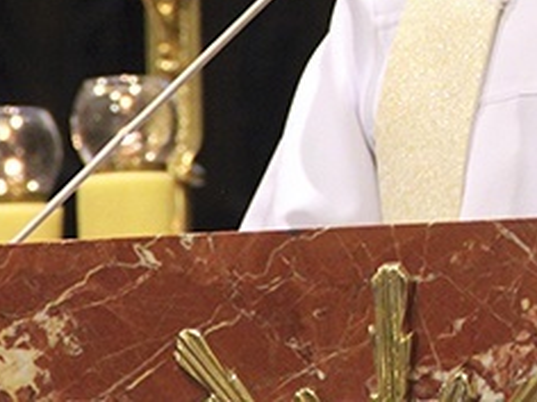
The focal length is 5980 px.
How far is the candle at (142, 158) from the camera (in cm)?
846.9
